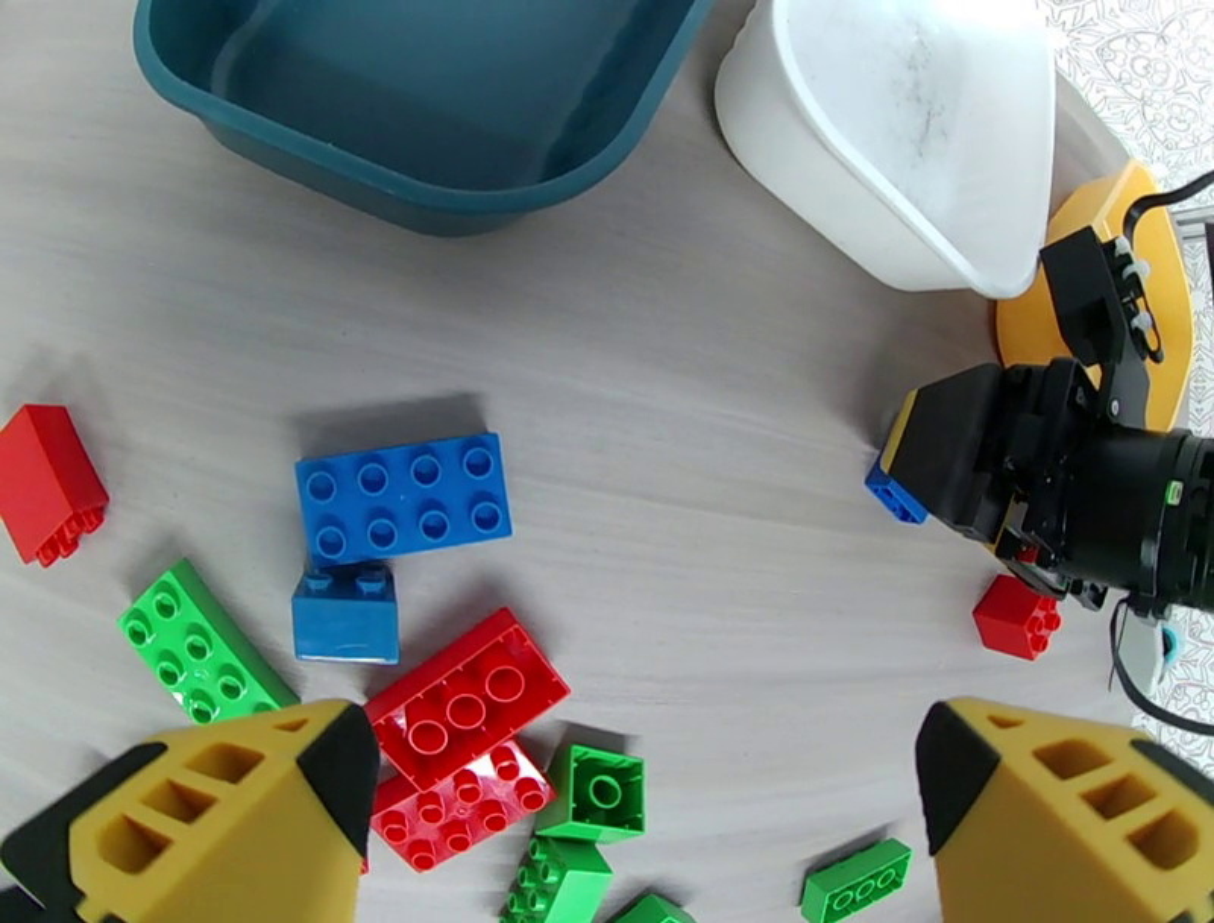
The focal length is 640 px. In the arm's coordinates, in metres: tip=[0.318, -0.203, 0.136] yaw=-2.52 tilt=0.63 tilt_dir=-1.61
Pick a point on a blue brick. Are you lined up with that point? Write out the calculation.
Blue brick: at (381, 504)
Where the gripper would land if it went straight down: (473, 598)
Gap right in the image ~ -0.031 m
Gap up in the image ~ 0.034 m
Image right, in the arm's axes = (cos(yaw), sin(yaw)) = (cos(-2.52), sin(-2.52)) = (-0.813, -0.582)
Image up, in the arm's axes = (-sin(yaw), cos(yaw)) = (0.582, -0.813)
Move = gap right * image right + gap up * image up = -0.031 * (-0.813, -0.582) + 0.034 * (0.582, -0.813) = (0.045, -0.010) m
Goal = tip + move = (0.318, -0.203) + (0.045, -0.010) = (0.363, -0.213) m
Length of the move = sqrt(0.045**2 + (-0.010)**2) = 0.046 m
Lined up (within 0.02 m)? 0.046 >= 0.02, so no
